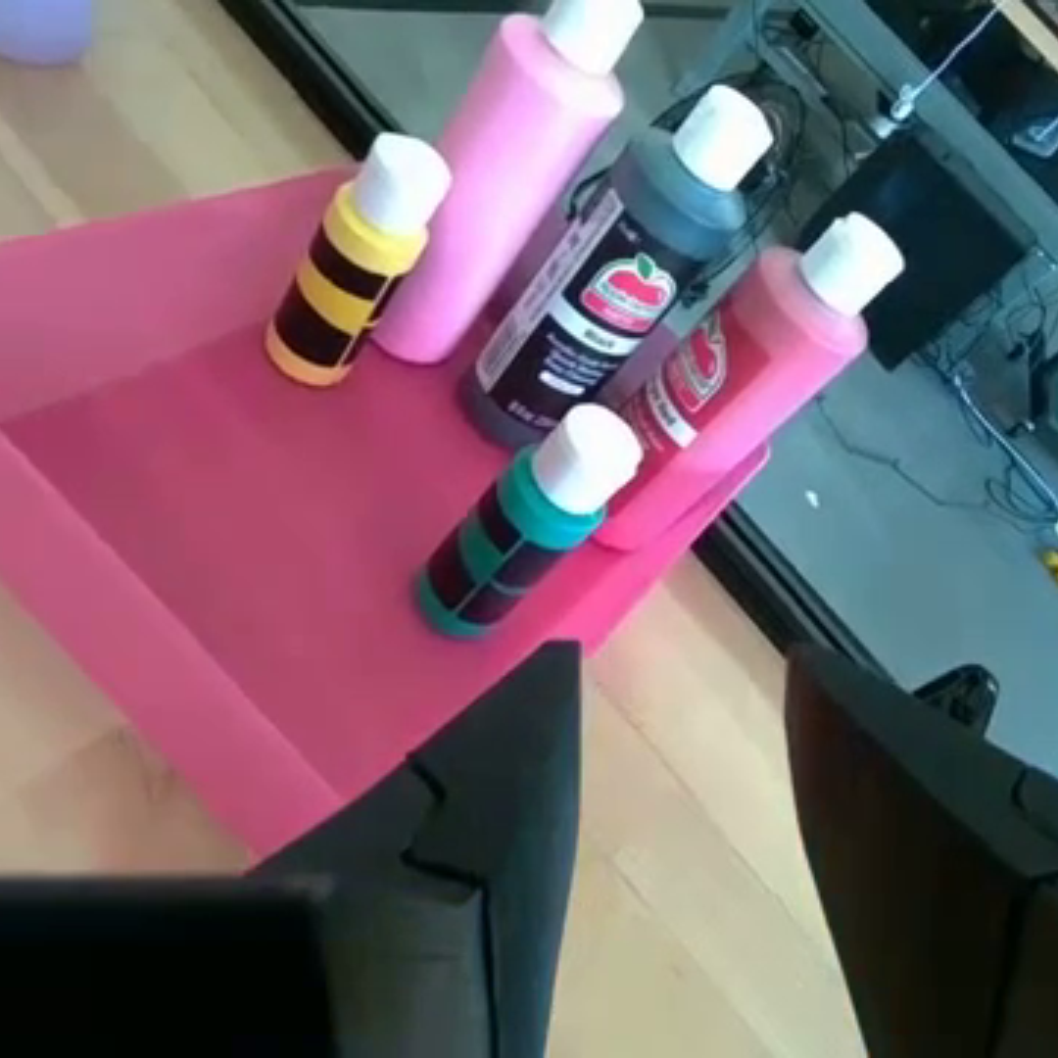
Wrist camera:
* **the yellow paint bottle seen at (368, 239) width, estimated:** 1.2 inches
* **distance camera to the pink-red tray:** 12.3 inches
